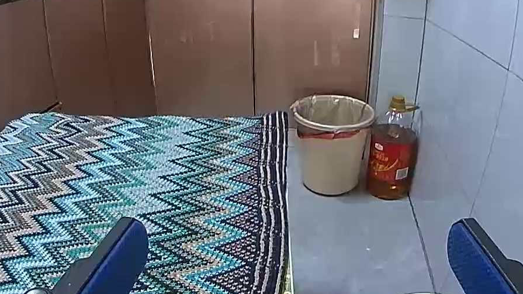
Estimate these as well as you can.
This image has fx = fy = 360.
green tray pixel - Not visible
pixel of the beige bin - (x=331, y=144)
